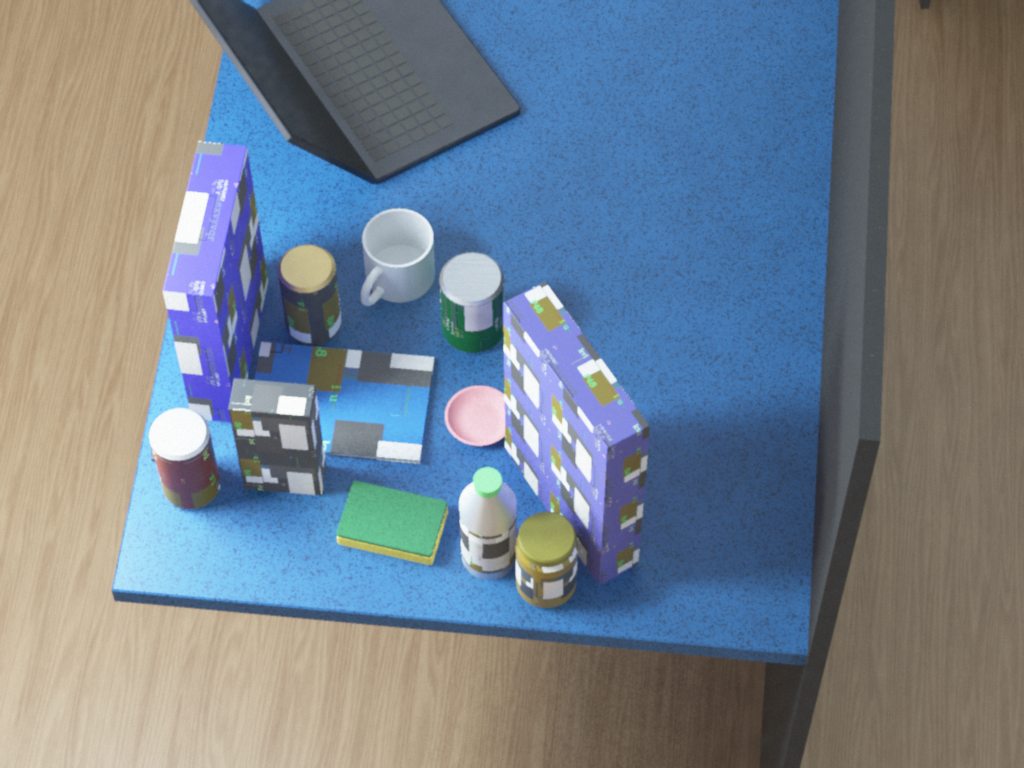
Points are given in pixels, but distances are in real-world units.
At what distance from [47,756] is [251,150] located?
0.971 meters

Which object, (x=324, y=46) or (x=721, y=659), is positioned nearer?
(x=324, y=46)

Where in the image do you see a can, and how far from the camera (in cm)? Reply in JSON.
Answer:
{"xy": [185, 458], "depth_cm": 274.4}

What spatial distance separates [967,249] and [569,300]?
1173 millimetres

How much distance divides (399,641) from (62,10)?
1303 millimetres

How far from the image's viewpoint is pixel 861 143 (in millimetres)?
2613

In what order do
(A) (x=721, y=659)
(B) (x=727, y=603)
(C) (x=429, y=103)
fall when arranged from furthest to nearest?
(A) (x=721, y=659) > (C) (x=429, y=103) > (B) (x=727, y=603)

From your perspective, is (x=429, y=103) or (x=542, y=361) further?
(x=429, y=103)

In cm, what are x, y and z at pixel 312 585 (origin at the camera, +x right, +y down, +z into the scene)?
(-22.2, 22.4, 279.6)

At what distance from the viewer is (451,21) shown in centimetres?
319.1

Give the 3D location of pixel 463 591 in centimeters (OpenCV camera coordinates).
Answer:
(-5.4, 23.0, 279.2)

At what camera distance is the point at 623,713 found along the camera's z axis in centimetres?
355.6

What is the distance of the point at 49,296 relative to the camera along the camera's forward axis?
3.921 metres

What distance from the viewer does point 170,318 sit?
2721 mm

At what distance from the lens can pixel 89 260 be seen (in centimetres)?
395.5

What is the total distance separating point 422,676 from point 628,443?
3.695ft

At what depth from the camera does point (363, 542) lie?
280.0 centimetres

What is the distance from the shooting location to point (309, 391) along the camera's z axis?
106.96 inches
